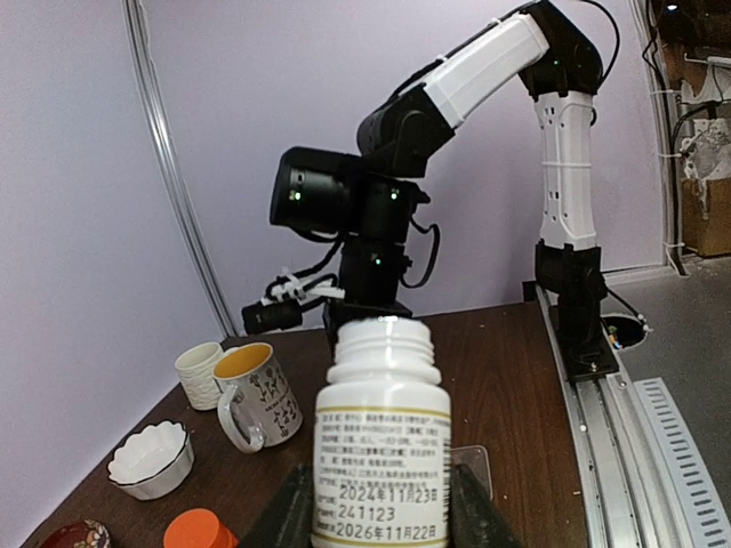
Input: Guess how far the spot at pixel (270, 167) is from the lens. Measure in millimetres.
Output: 756 millimetres
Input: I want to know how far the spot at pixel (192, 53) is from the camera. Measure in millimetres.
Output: 696 millimetres
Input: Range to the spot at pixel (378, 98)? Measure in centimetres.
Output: 64.9 centimetres
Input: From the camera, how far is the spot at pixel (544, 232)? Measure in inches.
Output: 17.8 inches
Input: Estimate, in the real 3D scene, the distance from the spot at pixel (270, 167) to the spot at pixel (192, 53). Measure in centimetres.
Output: 34.8 centimetres
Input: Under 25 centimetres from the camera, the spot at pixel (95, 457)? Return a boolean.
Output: false
